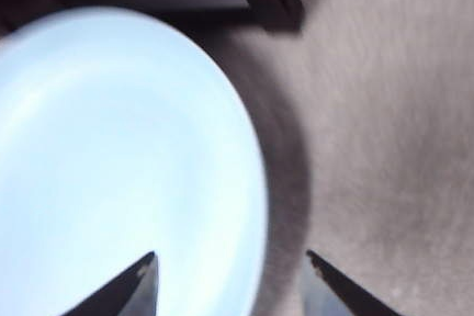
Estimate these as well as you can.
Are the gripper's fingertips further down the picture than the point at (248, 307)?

No.

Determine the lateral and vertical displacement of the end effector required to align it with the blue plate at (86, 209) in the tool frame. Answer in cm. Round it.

Left: 8 centimeters, down: 4 centimeters.

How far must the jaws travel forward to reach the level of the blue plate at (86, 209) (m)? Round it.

0.12 meters.

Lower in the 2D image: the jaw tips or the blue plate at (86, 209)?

The jaw tips.

